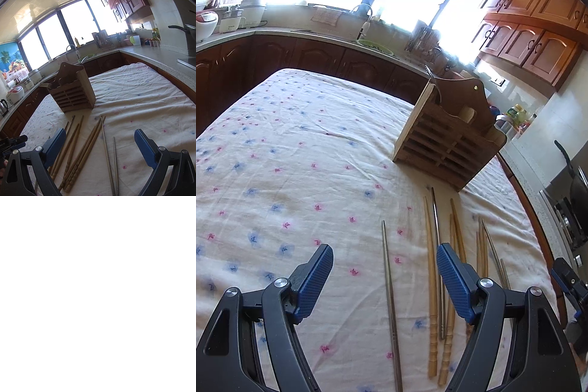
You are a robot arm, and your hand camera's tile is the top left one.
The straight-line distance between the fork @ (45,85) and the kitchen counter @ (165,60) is 0.573 m.
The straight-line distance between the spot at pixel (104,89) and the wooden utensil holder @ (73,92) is 0.160 m.
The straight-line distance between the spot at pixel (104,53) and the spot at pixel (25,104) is 1.425 m.
